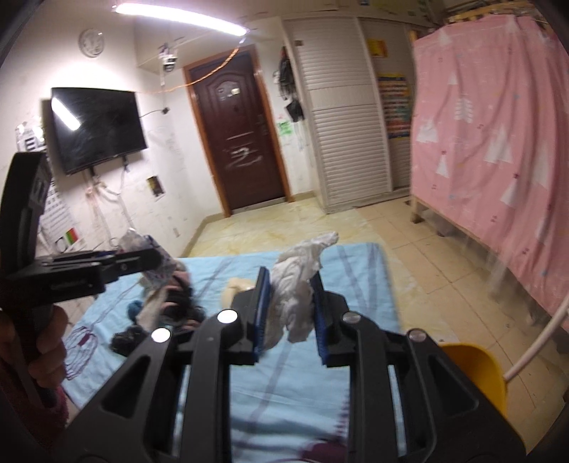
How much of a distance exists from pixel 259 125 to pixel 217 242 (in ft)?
4.744

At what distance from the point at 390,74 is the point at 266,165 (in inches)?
70.72

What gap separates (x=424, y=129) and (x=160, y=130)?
2425mm

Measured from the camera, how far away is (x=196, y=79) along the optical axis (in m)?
2.030

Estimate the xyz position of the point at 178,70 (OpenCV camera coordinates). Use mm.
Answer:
(-1319, -1844, 1900)

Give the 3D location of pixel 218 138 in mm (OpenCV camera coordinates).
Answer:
(-840, -1038, 2421)

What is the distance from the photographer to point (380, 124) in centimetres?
183.4

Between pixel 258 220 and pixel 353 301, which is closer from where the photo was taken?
pixel 353 301

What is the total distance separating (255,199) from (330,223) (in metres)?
1.151

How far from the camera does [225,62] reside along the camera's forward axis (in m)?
1.923

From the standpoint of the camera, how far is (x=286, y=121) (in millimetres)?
2321

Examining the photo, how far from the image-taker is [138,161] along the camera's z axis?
57.48 inches

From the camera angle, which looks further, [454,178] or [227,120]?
[227,120]

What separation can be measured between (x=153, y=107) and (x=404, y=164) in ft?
8.946

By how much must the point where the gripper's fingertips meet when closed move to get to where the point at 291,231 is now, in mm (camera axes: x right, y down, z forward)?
(26, 30, 1919)

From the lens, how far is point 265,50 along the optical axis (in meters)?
1.909

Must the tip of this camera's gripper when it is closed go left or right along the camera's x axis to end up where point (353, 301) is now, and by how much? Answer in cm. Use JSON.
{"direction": "right", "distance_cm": 7.7}

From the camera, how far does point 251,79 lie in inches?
85.84

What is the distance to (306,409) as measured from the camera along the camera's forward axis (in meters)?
0.140

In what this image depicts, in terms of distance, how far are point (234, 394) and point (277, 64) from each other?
269.8cm

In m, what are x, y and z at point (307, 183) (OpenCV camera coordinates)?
(0.238, -0.506, 2.679)

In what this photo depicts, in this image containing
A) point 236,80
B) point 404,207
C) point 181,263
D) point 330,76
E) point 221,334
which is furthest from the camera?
point 236,80

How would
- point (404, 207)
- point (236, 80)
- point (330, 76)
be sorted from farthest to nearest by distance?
1. point (236, 80)
2. point (404, 207)
3. point (330, 76)

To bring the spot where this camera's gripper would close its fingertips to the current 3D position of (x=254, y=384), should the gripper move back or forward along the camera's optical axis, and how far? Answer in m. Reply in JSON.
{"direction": "forward", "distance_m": 0.043}

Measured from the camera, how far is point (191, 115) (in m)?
2.188

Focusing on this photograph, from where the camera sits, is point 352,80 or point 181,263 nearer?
point 181,263

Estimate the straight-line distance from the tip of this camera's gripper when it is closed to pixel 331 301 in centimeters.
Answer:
4.2
